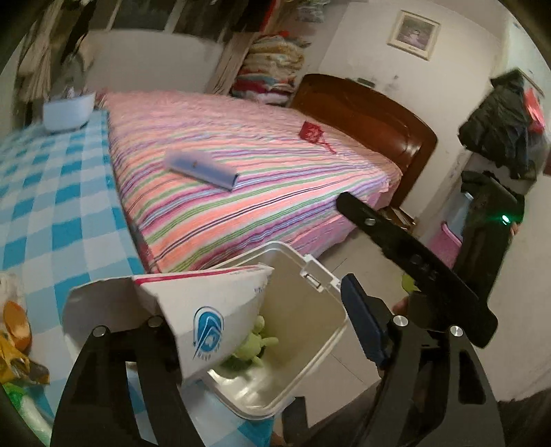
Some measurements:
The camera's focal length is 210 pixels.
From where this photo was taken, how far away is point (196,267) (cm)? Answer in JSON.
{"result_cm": 30}
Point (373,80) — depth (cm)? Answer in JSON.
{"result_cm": 172}
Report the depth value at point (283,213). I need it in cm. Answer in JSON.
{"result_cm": 46}
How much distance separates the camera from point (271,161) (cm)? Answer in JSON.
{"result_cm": 60}
